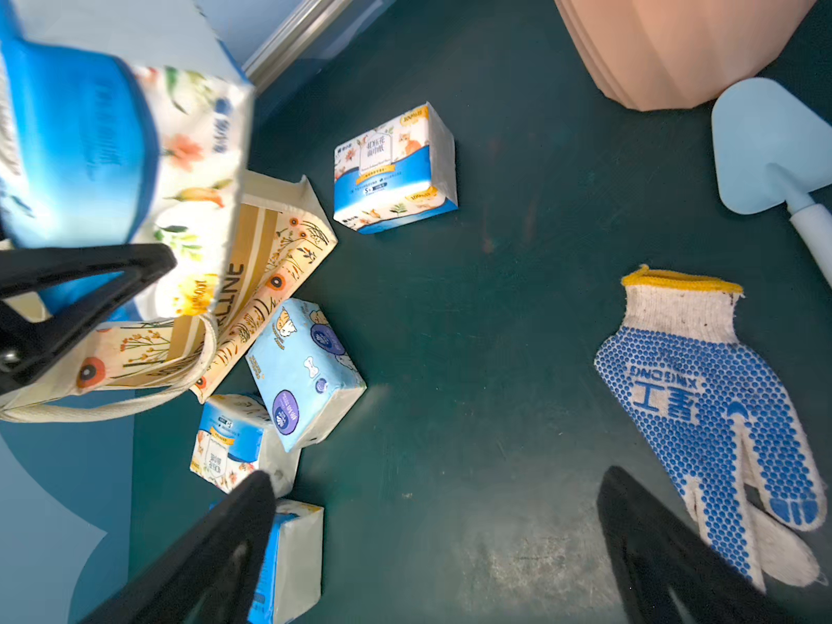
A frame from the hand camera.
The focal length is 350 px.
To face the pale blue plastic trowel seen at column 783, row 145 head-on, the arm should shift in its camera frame up.
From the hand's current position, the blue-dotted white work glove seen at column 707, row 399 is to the right.
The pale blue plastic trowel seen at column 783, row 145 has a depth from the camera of 25.2 centimetres.
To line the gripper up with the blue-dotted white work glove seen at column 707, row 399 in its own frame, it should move 19.8 centimetres to the right and 8.4 centimetres down.
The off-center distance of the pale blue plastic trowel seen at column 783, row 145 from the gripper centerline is 25.6 centimetres to the right.
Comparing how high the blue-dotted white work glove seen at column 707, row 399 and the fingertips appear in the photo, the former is higher.
